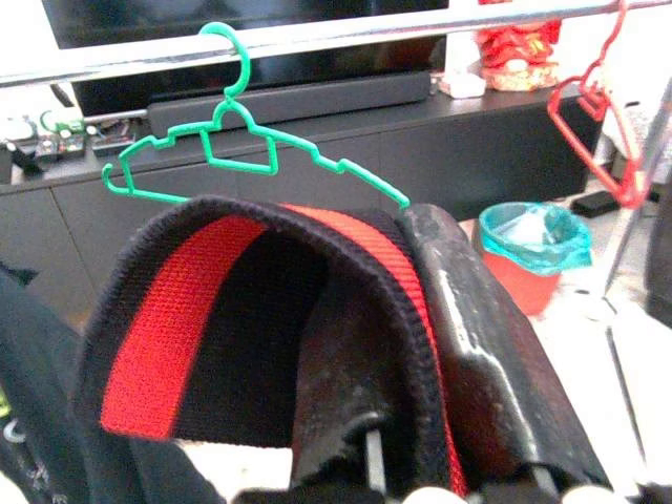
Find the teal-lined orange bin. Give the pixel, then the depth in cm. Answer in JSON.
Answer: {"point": [530, 247], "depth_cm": 106}
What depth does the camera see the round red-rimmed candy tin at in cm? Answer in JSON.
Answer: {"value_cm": null}
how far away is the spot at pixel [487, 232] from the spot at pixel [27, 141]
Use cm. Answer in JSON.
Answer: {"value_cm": 120}
